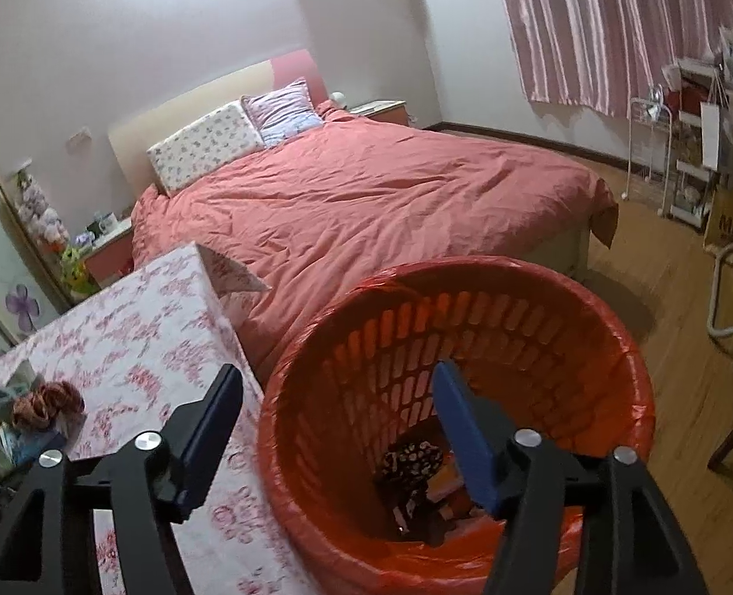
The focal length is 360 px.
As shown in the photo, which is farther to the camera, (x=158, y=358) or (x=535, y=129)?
(x=535, y=129)

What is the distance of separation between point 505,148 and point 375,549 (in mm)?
1228

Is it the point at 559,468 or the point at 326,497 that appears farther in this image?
the point at 326,497

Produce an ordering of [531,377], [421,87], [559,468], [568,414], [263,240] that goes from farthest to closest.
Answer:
[421,87]
[263,240]
[531,377]
[568,414]
[559,468]

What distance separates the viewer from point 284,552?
15.5cm

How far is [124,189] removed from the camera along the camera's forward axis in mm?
1858

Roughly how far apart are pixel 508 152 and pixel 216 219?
3.523 feet

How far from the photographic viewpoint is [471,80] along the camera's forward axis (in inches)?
93.47

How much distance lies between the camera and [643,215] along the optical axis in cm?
136.8

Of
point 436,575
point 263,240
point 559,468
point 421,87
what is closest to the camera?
point 559,468

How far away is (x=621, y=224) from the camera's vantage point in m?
1.36

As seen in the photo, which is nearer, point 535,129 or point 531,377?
point 531,377

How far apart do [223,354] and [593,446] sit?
1.057ft

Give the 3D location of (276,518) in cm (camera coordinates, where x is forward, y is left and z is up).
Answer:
(17.5, 4.9, -12.9)

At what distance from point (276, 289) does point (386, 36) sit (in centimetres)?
256.3

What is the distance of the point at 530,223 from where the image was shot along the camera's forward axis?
0.80 metres

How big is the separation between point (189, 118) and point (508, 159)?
6.090 ft

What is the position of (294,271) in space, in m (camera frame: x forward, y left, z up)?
(0.821, 0.167, 0.059)

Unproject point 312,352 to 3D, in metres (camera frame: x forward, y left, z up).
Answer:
(0.290, 0.043, -0.045)

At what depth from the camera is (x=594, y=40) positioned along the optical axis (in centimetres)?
132.5

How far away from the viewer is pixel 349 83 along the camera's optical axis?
2339mm

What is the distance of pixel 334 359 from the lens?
312mm

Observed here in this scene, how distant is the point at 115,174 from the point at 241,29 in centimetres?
126.9
